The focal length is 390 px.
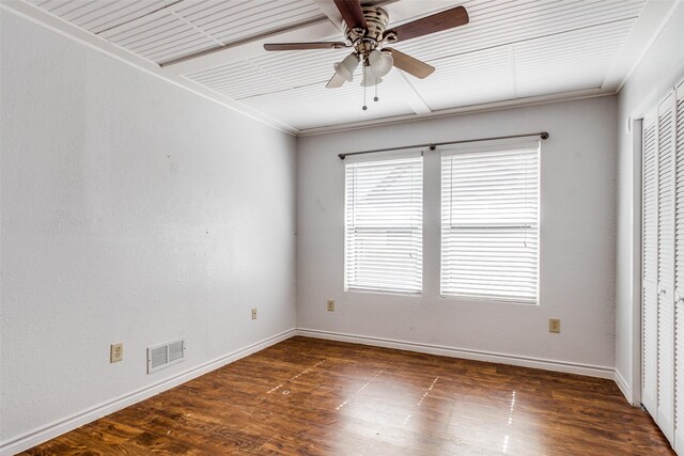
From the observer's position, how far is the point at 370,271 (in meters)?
4.27

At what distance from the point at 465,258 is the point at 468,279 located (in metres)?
0.20

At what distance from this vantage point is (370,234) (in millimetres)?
4273

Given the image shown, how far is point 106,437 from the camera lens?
228 centimetres

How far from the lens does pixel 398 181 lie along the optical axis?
13.5ft

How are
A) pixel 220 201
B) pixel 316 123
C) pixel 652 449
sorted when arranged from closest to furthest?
pixel 652 449, pixel 220 201, pixel 316 123

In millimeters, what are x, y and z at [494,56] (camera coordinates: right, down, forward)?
(1024, -1157, 2633)

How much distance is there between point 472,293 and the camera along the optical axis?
374 cm

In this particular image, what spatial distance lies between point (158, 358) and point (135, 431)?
65cm

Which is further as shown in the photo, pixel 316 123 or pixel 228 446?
pixel 316 123

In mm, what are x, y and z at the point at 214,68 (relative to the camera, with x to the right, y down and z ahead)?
(-927, -1156, 2842)

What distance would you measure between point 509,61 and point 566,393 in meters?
2.45

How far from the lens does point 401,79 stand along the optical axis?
299 centimetres

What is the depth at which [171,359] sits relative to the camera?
3.03 metres

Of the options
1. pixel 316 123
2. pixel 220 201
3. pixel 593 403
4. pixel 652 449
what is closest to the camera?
pixel 652 449

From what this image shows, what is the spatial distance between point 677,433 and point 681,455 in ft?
0.37

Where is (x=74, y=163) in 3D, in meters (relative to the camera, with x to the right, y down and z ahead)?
(-1.64, -0.39, 2.40)

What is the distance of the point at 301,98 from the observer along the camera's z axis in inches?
136

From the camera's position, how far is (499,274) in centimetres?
363

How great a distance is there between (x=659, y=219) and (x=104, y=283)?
3482 millimetres

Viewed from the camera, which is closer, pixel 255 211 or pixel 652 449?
pixel 652 449

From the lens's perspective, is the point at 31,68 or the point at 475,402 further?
the point at 475,402

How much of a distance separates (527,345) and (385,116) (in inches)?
101
